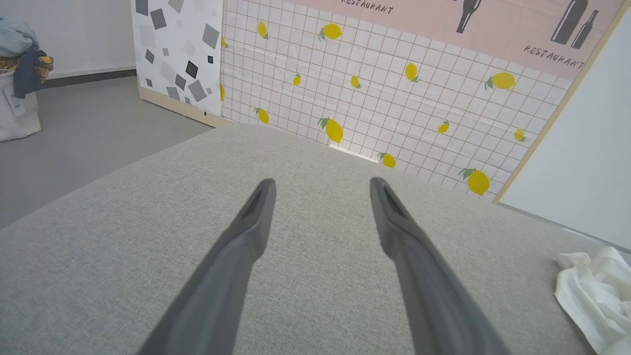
How far is pixel 481,141 from where the picture was taken?
837 mm
Estimate the camera's range to pixel 483,160.
862 mm
is pixel 104,135 closer than 700 mm to the camera
no
What is the direct line distance between pixel 363,96 and pixel 247,132?
567 mm
How far back from the lens is pixel 363,96?
913 mm
Let me know the depth of pixel 78,329.
171 mm
